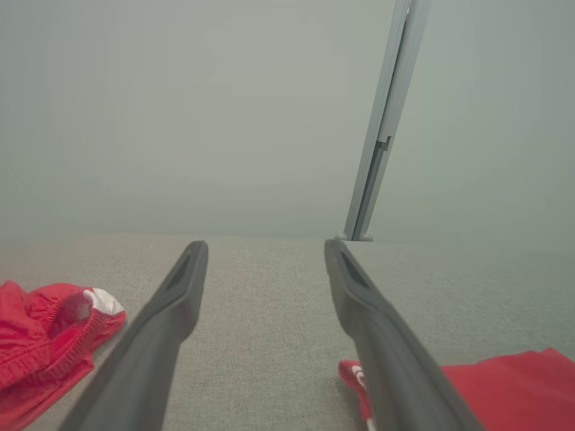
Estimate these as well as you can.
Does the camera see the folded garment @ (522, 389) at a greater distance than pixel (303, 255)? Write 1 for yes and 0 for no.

0

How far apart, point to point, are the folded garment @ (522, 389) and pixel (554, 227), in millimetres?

938 mm

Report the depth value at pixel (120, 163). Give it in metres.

0.63 m

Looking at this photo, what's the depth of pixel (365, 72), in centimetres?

65 cm

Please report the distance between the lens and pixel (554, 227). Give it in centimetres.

89 cm

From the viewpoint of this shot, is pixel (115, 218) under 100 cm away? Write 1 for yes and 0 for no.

1

